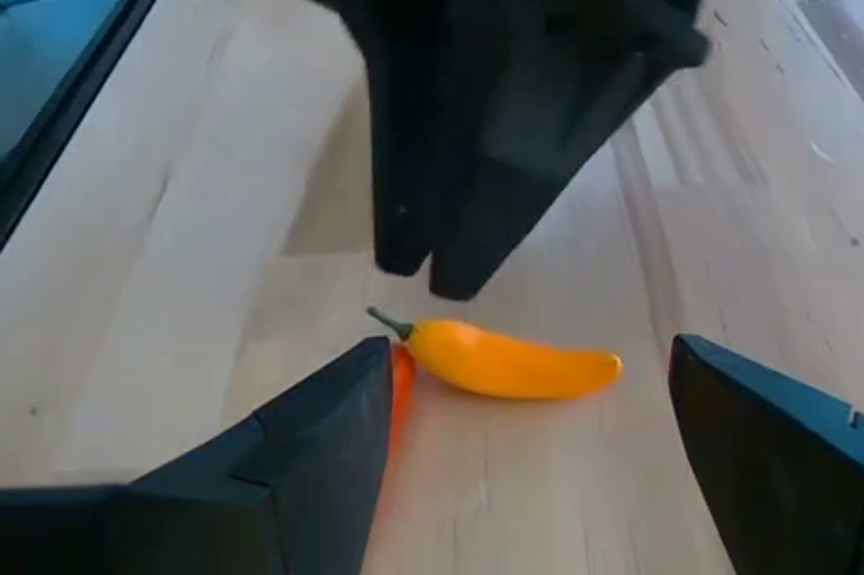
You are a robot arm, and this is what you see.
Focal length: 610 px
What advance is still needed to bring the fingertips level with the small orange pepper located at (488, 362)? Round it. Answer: 4 cm
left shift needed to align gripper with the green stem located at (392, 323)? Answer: yes
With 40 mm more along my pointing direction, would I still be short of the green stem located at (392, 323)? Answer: yes
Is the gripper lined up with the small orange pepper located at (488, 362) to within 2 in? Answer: yes
